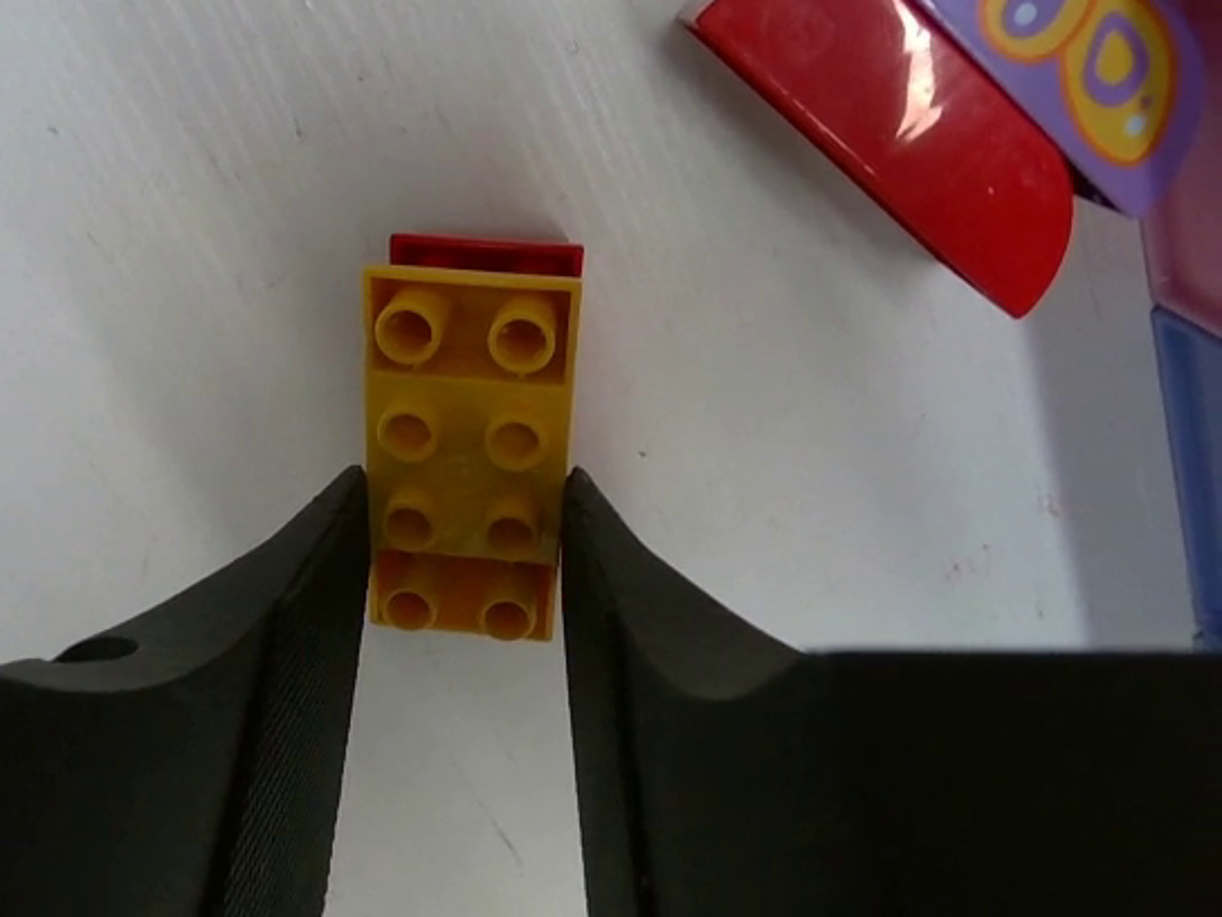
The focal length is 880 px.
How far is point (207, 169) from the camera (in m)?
0.161
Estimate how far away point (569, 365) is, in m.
0.128
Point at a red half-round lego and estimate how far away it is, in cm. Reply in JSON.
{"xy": [841, 52], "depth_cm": 11.4}
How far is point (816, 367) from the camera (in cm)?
16.4
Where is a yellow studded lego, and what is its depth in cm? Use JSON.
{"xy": [470, 349], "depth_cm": 13.2}
